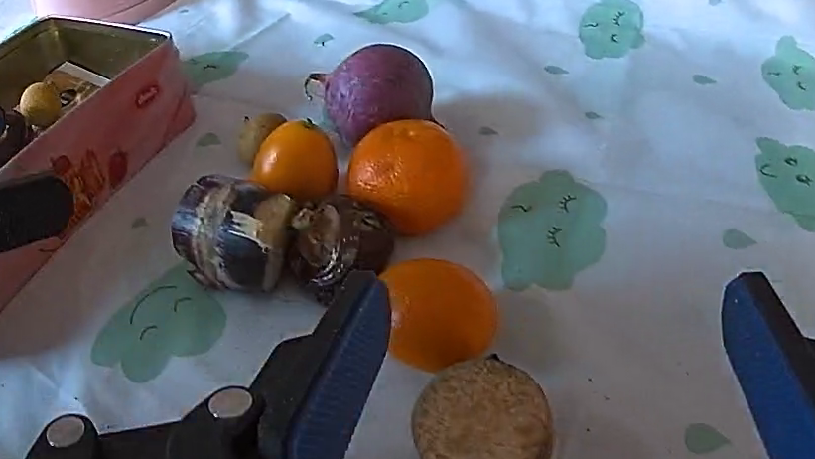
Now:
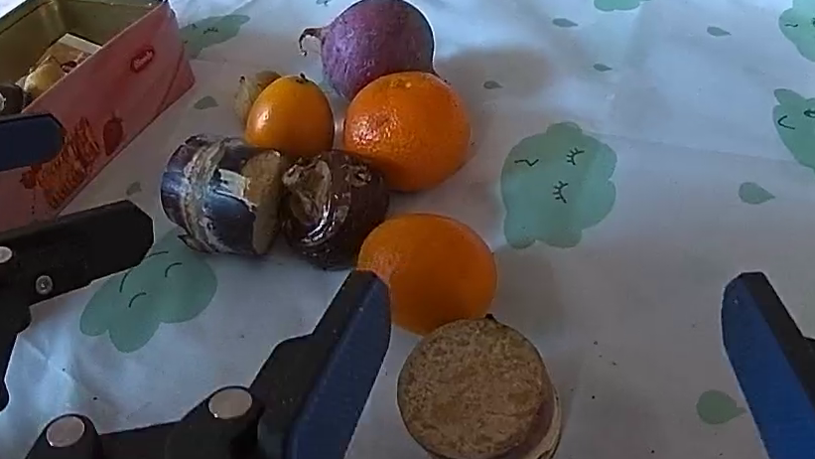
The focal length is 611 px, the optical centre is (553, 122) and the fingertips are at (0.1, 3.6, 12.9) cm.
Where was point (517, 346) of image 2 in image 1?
[522, 383]
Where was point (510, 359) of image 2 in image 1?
[515, 395]
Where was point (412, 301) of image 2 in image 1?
[421, 342]
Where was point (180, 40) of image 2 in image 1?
[183, 77]
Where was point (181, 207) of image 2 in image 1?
[192, 245]
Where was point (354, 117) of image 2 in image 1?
[359, 163]
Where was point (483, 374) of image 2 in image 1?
[491, 409]
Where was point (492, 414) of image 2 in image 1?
[501, 446]
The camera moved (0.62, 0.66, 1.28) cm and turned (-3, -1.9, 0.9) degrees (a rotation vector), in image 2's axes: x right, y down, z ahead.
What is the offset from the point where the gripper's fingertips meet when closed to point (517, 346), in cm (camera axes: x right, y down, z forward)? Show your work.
Match in image 1: (522, 383)
Lens distortion: large, but it has little effect on this depth
Corrected for the turn = (522, 383) rotated by (3, 1.9, -0.9) degrees = (546, 346)
Disparity in x = 546 - 517 = 29 px
Pixels from centre = 546 - 553 = -7 px
Depth = (focal length * move right - pixels from centre * move ahead) / disparity = (611 * 0.62 - (-7) * 1.28) / 29 = (378.82 - (-8.96)) / 29 = 387.78 / 29 = 13.4 cm
Right of the camera ≈ -0.8 cm
Down from the camera ≈ 5.1 cm
Offset = (right, down, depth) - fingertips = (-0.8, 5.1, 13.4) - (0.1, 3.6, 12.9) = (-0.9, 1.5, 0.5) cm
Between the fingers? maybe
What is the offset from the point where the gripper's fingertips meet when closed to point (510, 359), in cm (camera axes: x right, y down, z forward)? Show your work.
Match in image 1: (515, 395)
Lens distortion: large, but it has little effect on this depth
Corrected for the turn = (515, 395) rotated by (3, 1.9, -0.9) degrees = (540, 358)
Disparity in x = 540 - 510 = 30 px
Pixels from centre = 540 - 553 = -13 px
Depth = (focal length * move right - pixels from centre * move ahead) / disparity = (611 * 0.62 - (-13) * 1.28) / 30 = (378.82 - (-16.64)) / 30 = 395.46 / 30 = 13.2 cm
Right of the camera ≈ -1.0 cm
Down from the camera ≈ 5.4 cm
Offset = (right, down, depth) - fingertips = (-1.0, 5.4, 13.2) - (0.1, 3.6, 12.9) = (-1.1, 1.8, 0.3) cm
Between the fingers? maybe
